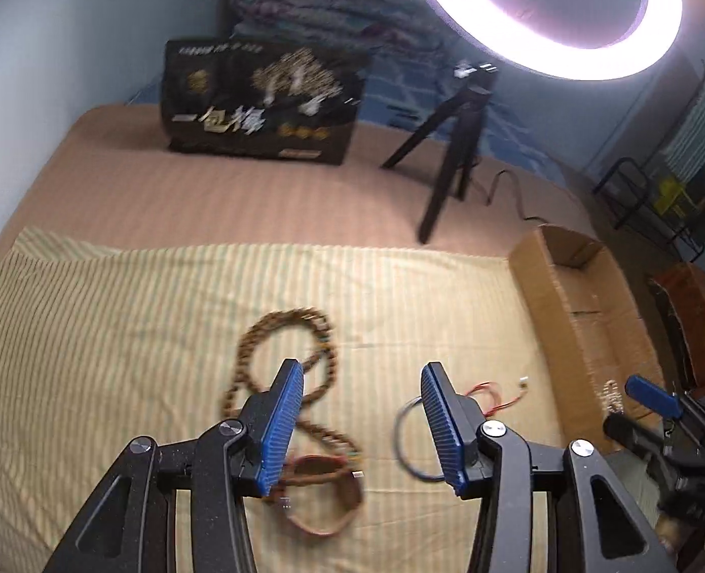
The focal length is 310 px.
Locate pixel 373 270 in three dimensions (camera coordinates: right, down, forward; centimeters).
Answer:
(1.9, -1.6, 29.3)

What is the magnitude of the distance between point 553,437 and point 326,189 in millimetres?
366

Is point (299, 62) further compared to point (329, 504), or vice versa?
point (299, 62)

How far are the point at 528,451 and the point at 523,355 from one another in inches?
10.09

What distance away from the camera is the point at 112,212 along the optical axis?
0.841 ft

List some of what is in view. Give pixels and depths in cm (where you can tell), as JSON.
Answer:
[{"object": "cardboard box", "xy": [562, 294]}, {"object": "dark bangle", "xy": [410, 441]}, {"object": "brown bracelet", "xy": [329, 502]}, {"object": "brown bead necklace", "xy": [283, 355]}, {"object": "striped cloth", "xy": [106, 355], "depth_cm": 18.7}]

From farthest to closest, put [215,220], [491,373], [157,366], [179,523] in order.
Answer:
[215,220] > [491,373] > [157,366] > [179,523]

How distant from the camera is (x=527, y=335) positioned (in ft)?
0.970

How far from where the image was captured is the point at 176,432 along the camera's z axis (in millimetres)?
177

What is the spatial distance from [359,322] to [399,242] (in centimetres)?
11.3

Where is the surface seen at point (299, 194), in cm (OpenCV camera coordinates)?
(-5.9, -10.2, 33.3)

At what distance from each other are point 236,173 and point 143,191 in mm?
114

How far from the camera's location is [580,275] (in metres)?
0.373

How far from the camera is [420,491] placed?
0.634 feet

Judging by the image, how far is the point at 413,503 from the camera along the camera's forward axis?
18.7 cm

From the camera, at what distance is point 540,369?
0.276 m

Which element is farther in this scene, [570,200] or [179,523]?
[570,200]

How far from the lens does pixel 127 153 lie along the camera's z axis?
307mm
